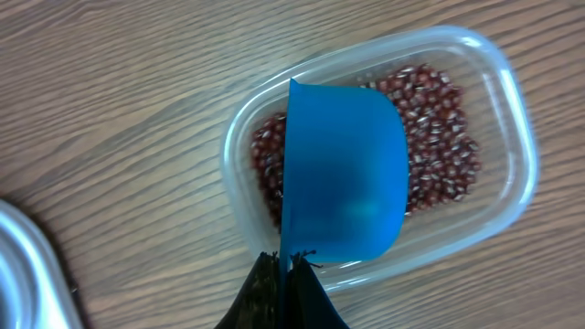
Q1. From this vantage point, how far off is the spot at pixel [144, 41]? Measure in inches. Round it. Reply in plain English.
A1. From the lens, the spot at pixel [144, 41] is about 8 in away.

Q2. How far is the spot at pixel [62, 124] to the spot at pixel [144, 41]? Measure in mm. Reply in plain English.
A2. The distance from the spot at pixel [62, 124] to the spot at pixel [144, 41] is 86 mm.

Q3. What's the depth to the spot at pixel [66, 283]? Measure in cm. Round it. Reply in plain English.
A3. Looking through the camera, the spot at pixel [66, 283] is about 22 cm away.

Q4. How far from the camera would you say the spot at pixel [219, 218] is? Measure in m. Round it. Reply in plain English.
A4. The z-distance from the camera to the spot at pixel [219, 218] is 0.22 m.

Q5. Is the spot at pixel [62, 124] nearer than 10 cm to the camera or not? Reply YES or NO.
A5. NO

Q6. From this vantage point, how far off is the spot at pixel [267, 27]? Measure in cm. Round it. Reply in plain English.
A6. The spot at pixel [267, 27] appears at a camera distance of 22 cm.

